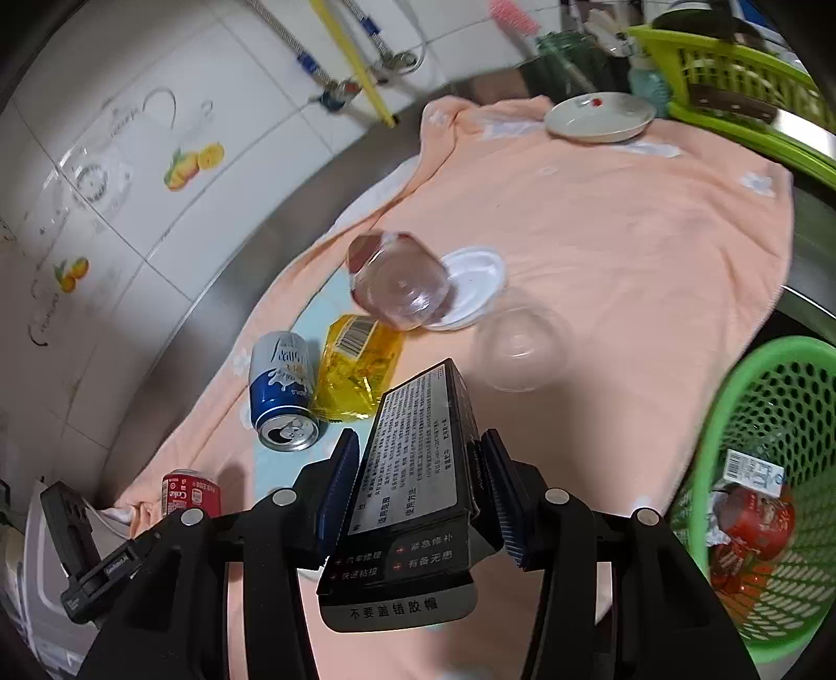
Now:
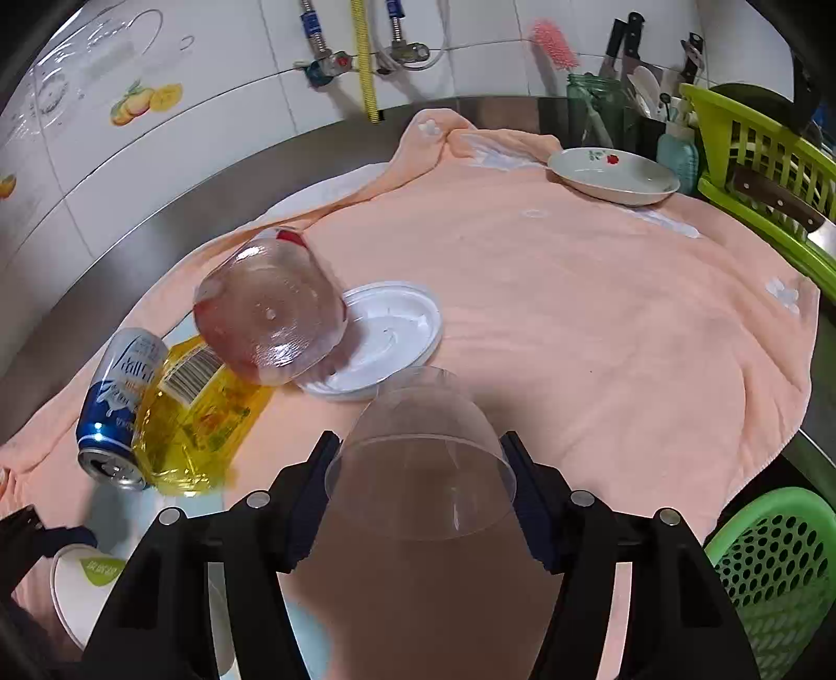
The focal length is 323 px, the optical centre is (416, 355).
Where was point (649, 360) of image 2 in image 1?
[646, 257]
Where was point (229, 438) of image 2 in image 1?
[383, 377]
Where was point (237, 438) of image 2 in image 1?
[389, 375]
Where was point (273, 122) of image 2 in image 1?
[310, 151]
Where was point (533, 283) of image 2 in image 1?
[558, 225]
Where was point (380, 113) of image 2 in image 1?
[394, 117]
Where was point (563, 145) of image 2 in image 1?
[553, 100]
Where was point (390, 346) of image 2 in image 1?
[476, 289]
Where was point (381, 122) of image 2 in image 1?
[398, 124]
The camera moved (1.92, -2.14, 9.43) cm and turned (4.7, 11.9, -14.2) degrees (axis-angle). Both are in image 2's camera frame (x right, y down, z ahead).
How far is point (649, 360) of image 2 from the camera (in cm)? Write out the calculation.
In image 1: (646, 257)
Lens distortion: too large to triangulate
Depth ≈ 15.0 cm
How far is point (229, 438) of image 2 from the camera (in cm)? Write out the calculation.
In image 1: (383, 377)
Lens distortion: too large to triangulate
Depth ≈ 15.7 cm
